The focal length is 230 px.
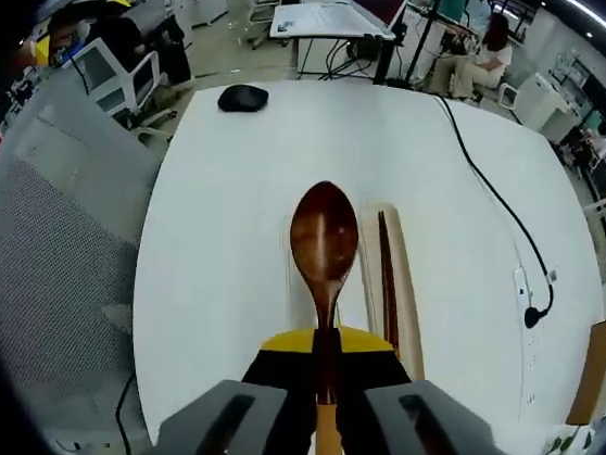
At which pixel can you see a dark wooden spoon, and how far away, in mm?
[324, 241], 134 mm

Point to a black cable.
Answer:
(500, 199)

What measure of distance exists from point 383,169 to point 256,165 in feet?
0.627

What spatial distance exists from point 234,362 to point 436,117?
56.4 centimetres

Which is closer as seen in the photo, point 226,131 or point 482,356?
point 482,356

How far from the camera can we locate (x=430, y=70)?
53.24 inches

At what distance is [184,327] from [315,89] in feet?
1.555

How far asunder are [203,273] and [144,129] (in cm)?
163.1

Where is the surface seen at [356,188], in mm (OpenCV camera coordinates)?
(75, -55, 312)

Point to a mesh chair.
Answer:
(54,266)

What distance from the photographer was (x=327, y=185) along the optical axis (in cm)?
14.3

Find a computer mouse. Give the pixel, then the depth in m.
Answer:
[242,98], 0.365 m

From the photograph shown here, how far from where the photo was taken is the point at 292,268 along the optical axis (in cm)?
26.4

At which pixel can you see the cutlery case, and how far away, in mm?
(400, 298), 238 mm

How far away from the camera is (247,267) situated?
26.4 cm

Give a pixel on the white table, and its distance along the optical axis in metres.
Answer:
(223, 254), 0.270 metres

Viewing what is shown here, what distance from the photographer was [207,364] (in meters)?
0.214

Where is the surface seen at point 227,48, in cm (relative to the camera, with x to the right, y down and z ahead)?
(-96.6, -215.0, 204.2)

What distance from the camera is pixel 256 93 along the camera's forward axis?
0.371 m

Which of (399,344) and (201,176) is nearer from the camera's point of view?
(399,344)

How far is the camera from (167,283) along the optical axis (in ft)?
0.824

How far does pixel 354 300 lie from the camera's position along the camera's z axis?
0.817 ft
